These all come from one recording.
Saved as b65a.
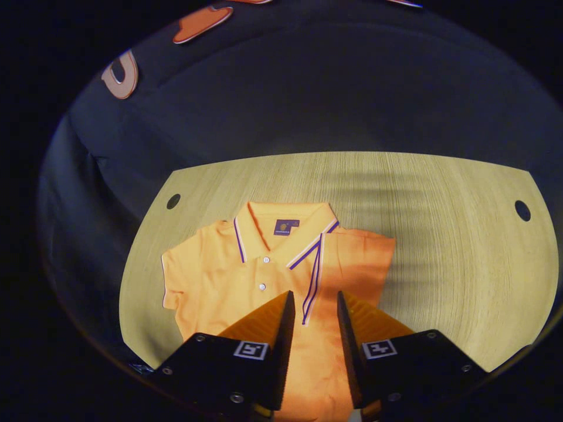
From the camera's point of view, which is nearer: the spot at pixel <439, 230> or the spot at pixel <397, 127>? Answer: the spot at pixel <439, 230>
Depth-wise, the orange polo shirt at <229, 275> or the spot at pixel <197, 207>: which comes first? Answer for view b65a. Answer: the orange polo shirt at <229, 275>
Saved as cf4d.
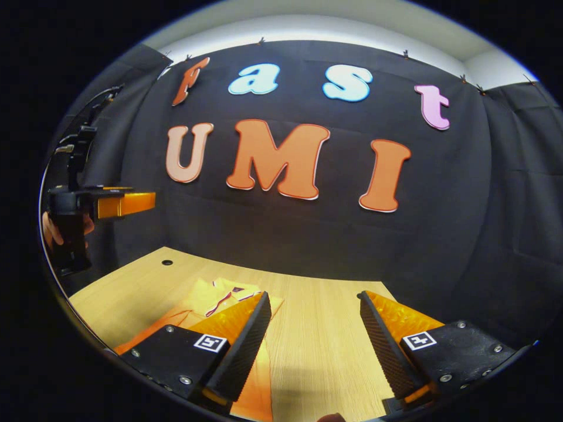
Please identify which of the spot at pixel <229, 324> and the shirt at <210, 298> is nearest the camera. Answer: the spot at pixel <229, 324>
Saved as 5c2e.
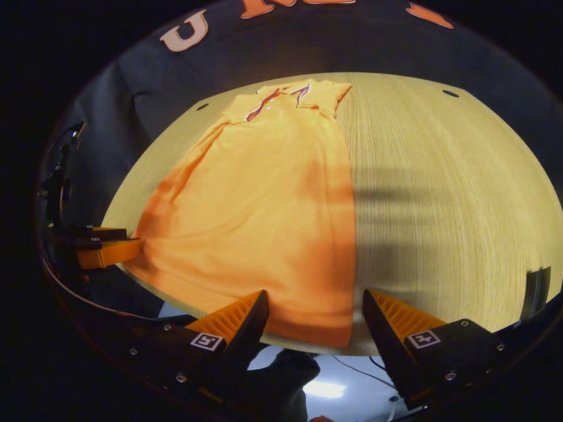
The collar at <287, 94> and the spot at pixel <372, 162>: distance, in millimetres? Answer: 320 mm
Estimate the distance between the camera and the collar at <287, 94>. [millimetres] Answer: 365 mm
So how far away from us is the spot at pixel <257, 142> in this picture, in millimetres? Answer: 273 mm
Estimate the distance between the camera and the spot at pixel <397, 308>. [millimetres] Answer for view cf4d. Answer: 91 mm
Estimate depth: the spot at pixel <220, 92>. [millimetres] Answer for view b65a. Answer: 261 mm
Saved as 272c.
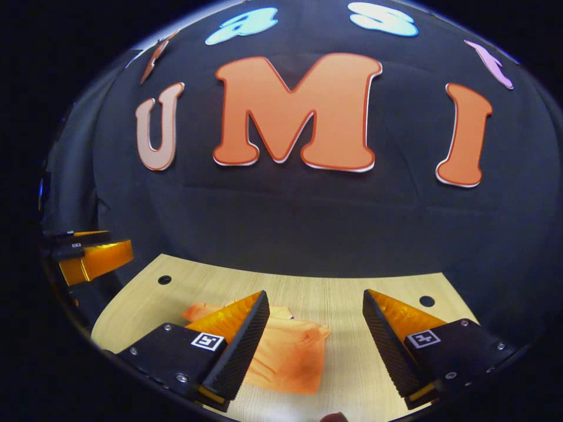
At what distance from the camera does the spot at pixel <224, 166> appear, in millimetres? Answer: 414 mm
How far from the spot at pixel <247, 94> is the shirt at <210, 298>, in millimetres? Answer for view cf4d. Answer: 846 mm
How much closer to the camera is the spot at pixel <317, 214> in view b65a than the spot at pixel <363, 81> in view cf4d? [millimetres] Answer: 257 mm
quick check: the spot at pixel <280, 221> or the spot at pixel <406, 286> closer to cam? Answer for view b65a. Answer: the spot at pixel <406, 286>
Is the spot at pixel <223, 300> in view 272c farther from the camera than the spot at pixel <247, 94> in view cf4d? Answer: no
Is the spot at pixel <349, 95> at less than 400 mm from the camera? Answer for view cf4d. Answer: no
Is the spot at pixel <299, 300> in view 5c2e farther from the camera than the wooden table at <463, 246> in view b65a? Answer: no
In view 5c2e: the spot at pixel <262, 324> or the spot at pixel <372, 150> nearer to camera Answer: the spot at pixel <262, 324>
